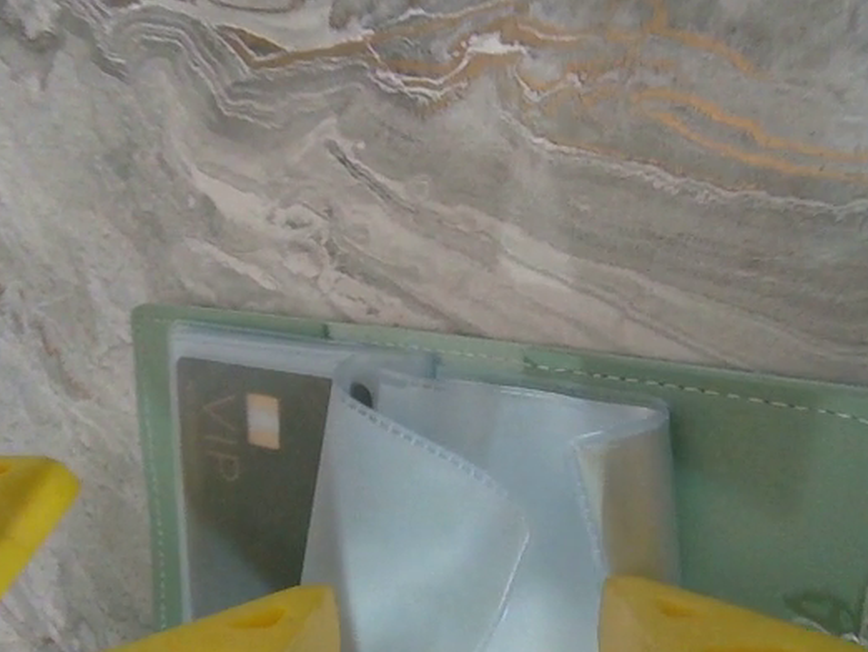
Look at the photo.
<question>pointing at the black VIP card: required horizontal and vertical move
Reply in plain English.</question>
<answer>0.045 m left and 0.003 m up in the gripper's frame.</answer>
